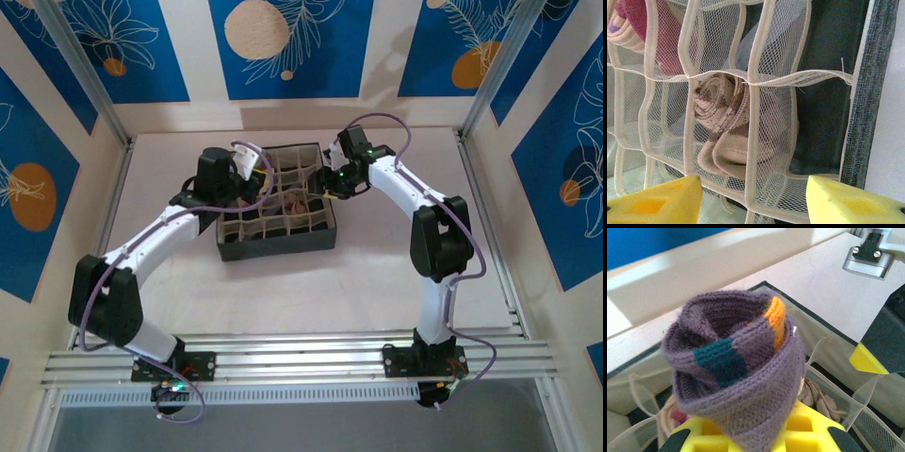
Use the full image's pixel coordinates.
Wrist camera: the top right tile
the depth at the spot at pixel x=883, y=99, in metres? About 0.16 metres from the camera.
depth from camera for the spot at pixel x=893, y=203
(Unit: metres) 0.07 metres.
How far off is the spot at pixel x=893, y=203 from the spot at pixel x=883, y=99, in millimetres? Roughly 116 millimetres in a straight line.
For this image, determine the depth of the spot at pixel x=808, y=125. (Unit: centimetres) 19 centimetres from the camera.
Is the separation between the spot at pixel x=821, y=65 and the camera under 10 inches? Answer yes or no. yes
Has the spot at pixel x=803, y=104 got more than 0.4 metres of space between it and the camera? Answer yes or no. no
